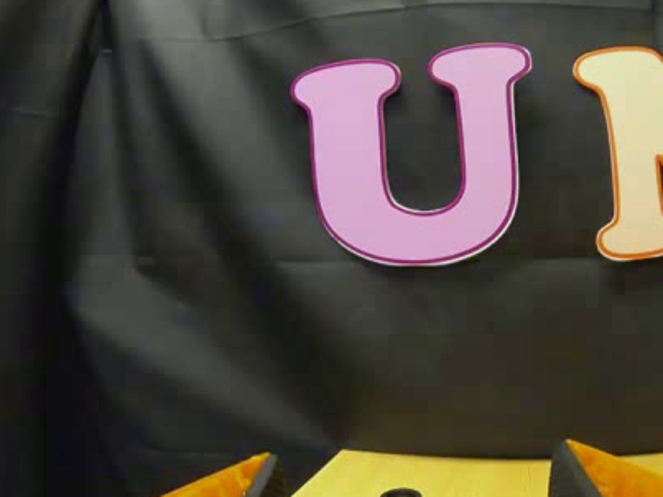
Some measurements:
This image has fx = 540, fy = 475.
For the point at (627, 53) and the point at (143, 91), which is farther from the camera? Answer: point at (143, 91)
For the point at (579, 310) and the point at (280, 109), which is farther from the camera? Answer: point at (280, 109)
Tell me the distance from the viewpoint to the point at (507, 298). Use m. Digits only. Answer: 0.632
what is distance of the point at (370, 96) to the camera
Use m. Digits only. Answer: 0.663
